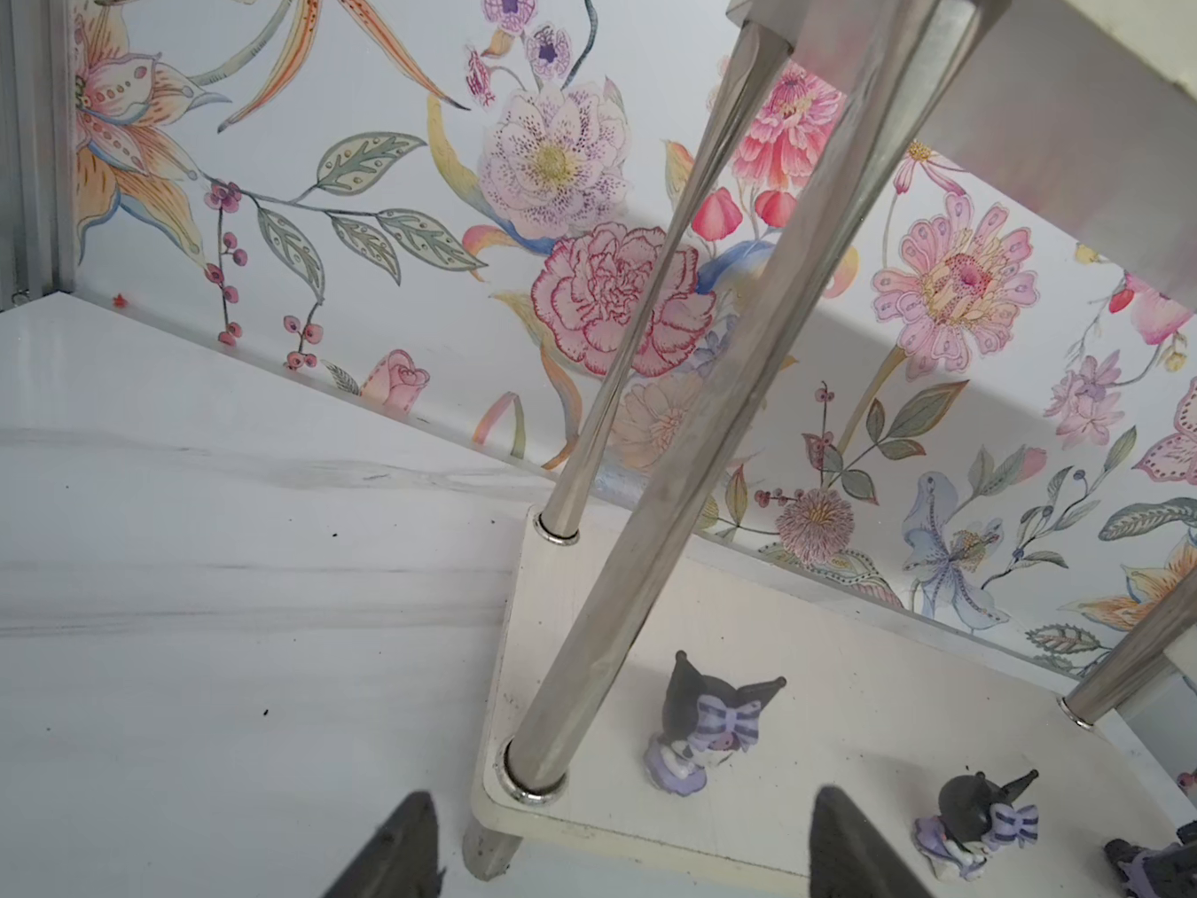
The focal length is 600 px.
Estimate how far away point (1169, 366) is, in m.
0.58
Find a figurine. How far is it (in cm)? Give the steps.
Location: (709, 719)
Endpoints: (662, 715), (754, 743)
Span in the image = √((754 − 662)² + (743 − 715)²) = 96 px
Physical span ≈ 4.0 cm
Distance from the camera = focal length × physical span / span in the image = 600 × 4.0 / 96 = 25.0 cm
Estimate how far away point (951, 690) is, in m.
0.44
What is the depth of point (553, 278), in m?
0.52
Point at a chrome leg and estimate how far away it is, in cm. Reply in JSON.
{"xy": [762, 50], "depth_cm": 24.5}
